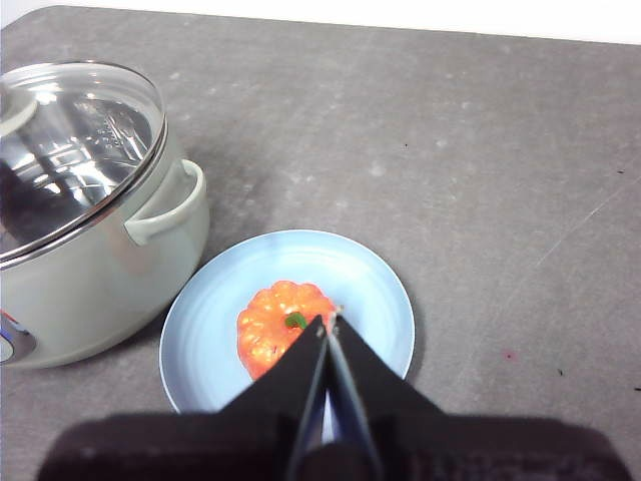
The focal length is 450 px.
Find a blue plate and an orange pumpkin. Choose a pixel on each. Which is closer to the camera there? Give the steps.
Blue plate: at (203, 373), depth ~ 36.1 cm
Orange pumpkin: at (265, 336), depth ~ 31.8 cm
Depths: 31.8 < 36.1
Closer: orange pumpkin
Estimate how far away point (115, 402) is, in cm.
35.5
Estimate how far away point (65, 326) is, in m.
0.32
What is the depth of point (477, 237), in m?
0.43
